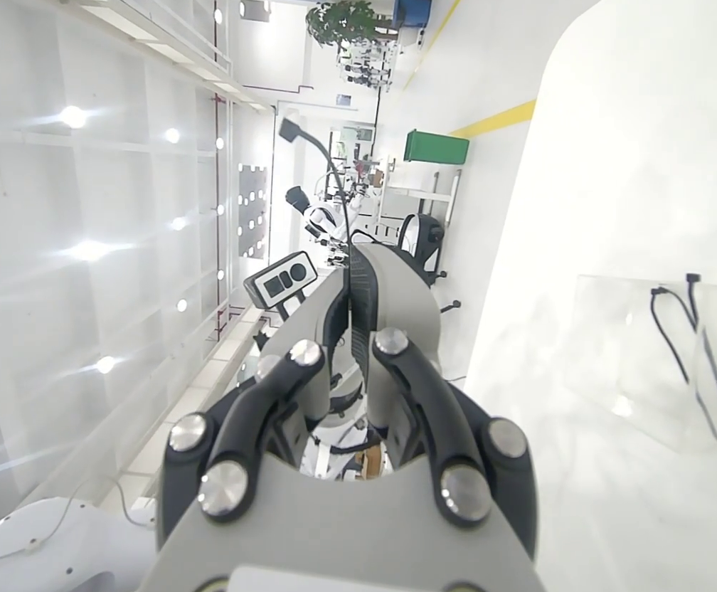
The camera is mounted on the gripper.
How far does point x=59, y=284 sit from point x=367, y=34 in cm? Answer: 560.9 centimeters.
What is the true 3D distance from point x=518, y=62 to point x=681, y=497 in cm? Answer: 232.3 centimeters.
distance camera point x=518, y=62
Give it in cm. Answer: 179.7 centimeters.
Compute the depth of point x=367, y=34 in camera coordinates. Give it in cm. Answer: 456.4 centimeters.
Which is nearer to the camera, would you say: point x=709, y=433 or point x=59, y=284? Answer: Point x=709, y=433.
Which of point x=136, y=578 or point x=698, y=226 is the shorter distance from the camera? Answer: Point x=698, y=226.
